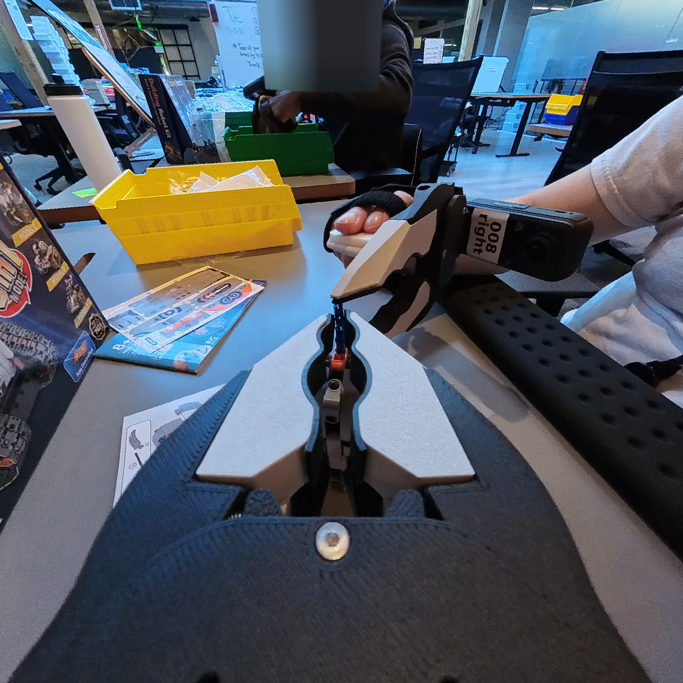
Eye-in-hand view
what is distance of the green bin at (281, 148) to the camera 77.8 centimeters
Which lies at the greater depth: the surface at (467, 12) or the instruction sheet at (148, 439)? the surface at (467, 12)
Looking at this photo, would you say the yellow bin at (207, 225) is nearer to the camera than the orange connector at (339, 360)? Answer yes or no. no
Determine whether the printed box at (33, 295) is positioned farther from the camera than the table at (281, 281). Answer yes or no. no
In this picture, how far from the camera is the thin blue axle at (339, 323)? 13.6 centimeters
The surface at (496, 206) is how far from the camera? 22.0 centimeters
